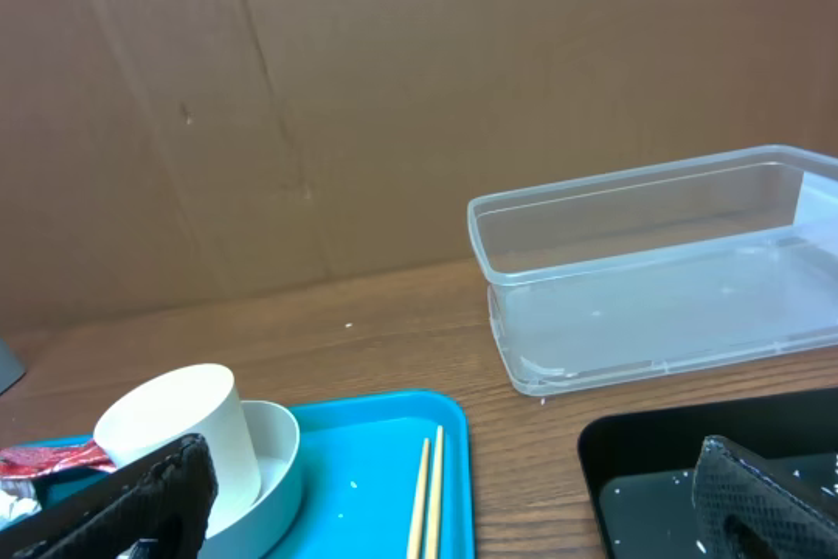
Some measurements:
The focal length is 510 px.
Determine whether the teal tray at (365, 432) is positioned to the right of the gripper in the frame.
no
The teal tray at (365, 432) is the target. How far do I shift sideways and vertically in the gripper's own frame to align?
Move 6.5 centimetres left and 18.7 centimetres down.
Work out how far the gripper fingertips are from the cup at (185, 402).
That's about 25.3 centimetres.
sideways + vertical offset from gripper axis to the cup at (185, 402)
Move the gripper 15.6 centimetres left and 11.6 centimetres down.
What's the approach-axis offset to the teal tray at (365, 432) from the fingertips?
Roughly 21.8 centimetres ahead of the tips.
